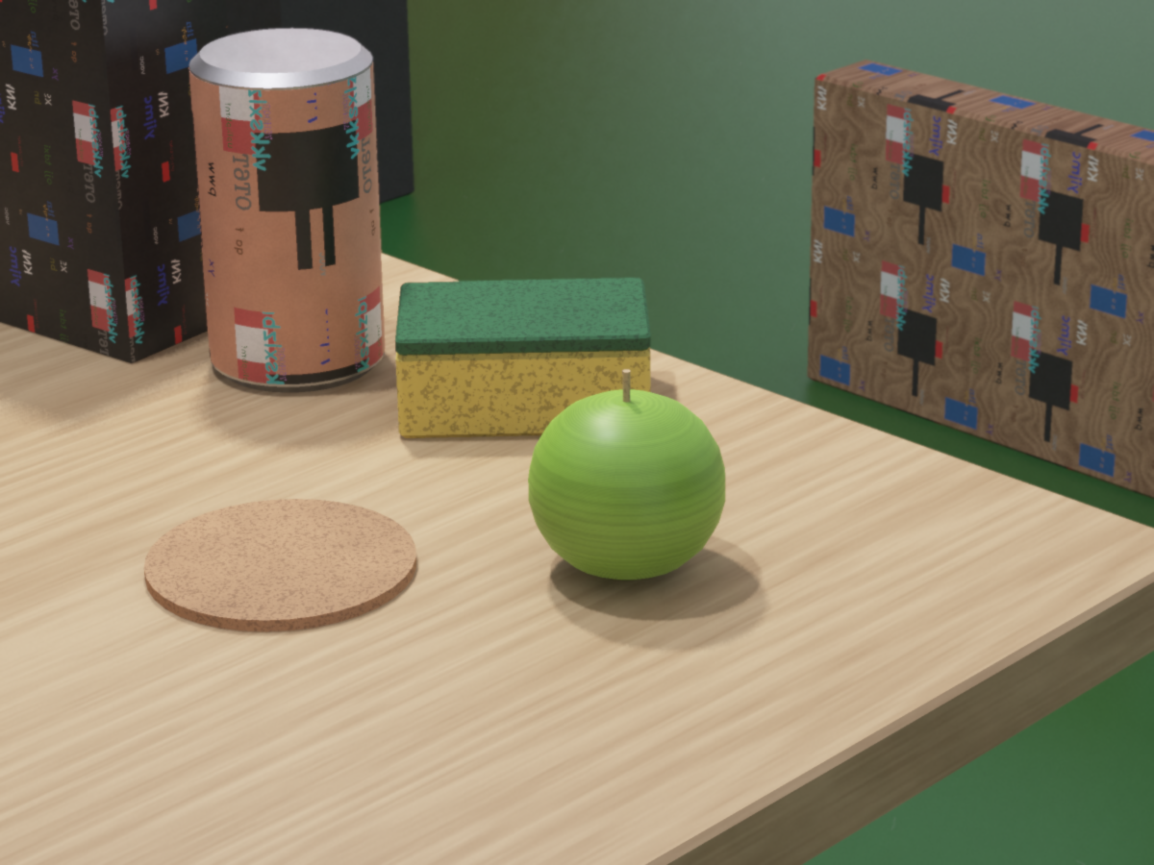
Q: depth of the can at pixel (288, 208)
Reply in plain English.
A: Around 983 millimetres.
Q: Could you estimate how far the sponge at pixel (514, 352) is from the camera? Reply in plain English.
A: 963 millimetres, roughly.
Q: Does pixel (724, 134) appear deeper in the image than the coaster at pixel (280, 565)?
A: yes
Q: how far away is pixel (250, 28) from the camera in this shot
Reply in plain English.
A: The depth is 3001 millimetres.
Q: From this vantage point, how far off is pixel (808, 215)? Reply in plain English.
A: I'd say 3091 millimetres.
Q: Which is closer to where the photo was taken from, pixel (397, 82) or pixel (212, 598)? Reply in plain English.
A: Pixel (212, 598) sits closer.
Q: Give me the depth of pixel (775, 417). Reply in plain English.
A: Depth: 990 millimetres.
